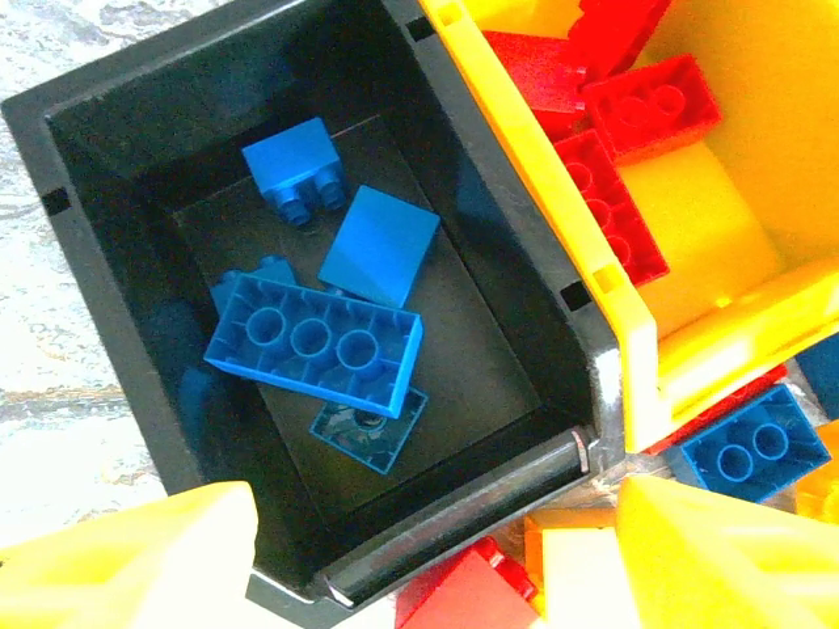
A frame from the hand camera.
(1) If the long blue lego near (764, 446) were knocked directly away from the blue block near (386, 235), would it slide toward the left or right edge of the picture?
Solution: Right
(2) Splitting the picture with one vertical line so the blue block near (386, 235) and the long blue lego near (764, 446) land on different sides, which side gets the blue block near (386, 235): left or right?
Solution: Left
(3) Does the red lego near (653, 110) come after or before the image centre in a right-to-left scan?
Solution: Before
(4) Measured horizontally, which side edge of the photo is a shorter distance from the red lego near (653, 110): right or left?
Solution: Right
(5) If a gradient fades the image to black at its top edge, which of the red lego near (653, 110) or the blue block near (386, 235) would be dimmed more?
Solution: The red lego
